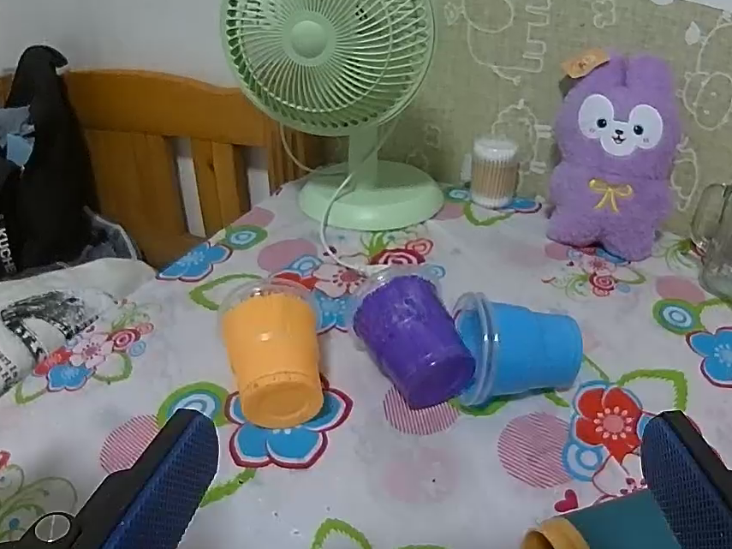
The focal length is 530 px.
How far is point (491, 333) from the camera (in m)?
0.33
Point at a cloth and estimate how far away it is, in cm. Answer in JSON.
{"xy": [372, 525], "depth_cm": 27.4}
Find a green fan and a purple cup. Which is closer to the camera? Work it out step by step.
Green fan: pixel (330, 26), depth ~ 42.5 cm
Purple cup: pixel (401, 320), depth ~ 34.4 cm
Comparison: 34.4 < 42.5
Closer: purple cup
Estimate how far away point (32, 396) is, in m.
0.32
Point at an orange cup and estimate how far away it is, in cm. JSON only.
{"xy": [268, 320], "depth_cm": 33.0}
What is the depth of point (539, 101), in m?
0.61
